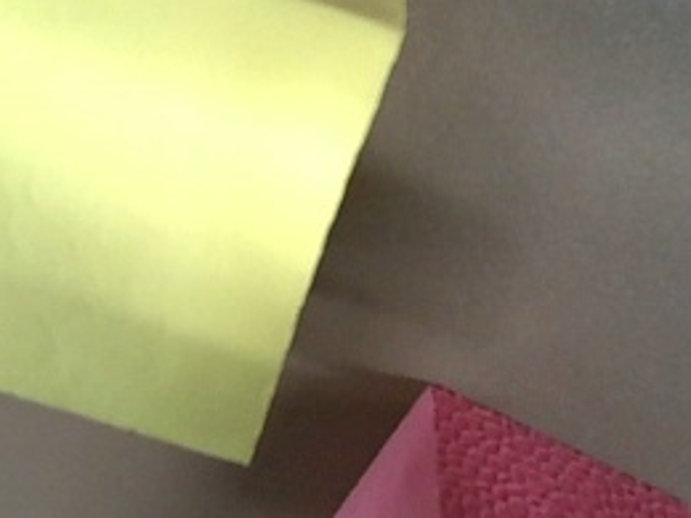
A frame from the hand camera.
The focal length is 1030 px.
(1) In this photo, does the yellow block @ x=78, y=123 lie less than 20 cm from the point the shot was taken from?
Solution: yes
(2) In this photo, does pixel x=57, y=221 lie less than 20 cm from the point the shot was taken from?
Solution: yes
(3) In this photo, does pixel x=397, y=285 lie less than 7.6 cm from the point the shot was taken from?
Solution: no
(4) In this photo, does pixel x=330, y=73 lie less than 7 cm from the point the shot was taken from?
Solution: no
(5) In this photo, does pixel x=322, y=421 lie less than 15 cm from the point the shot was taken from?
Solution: no
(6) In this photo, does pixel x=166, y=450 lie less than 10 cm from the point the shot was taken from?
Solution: no
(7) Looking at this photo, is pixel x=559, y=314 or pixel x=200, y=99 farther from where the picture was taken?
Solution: Pixel x=559, y=314 is the farther one.
